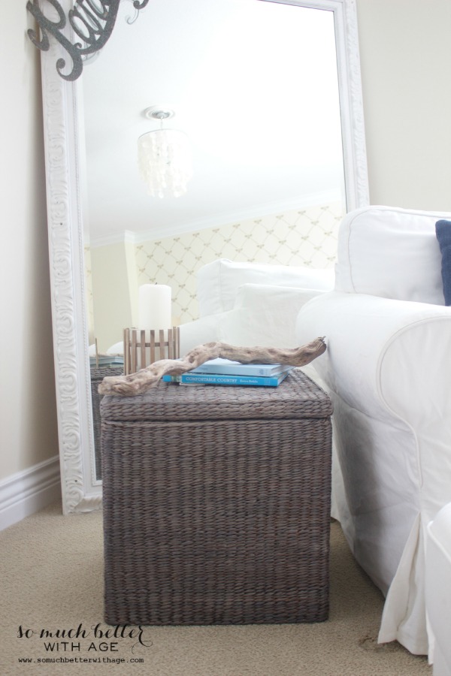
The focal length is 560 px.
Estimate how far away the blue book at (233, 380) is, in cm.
119.1
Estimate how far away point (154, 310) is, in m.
1.453
